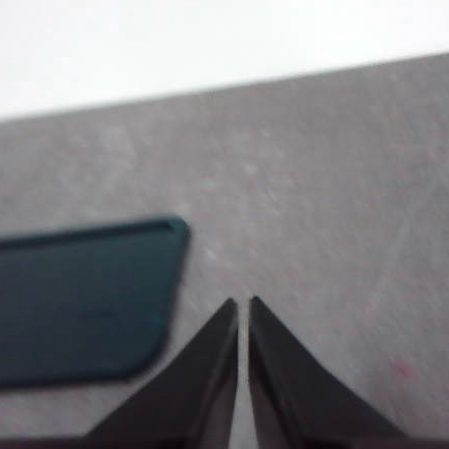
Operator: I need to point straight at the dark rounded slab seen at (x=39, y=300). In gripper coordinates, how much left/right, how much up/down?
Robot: left 15.2 cm / down 12.2 cm
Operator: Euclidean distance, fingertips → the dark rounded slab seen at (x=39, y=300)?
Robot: 27.4 cm
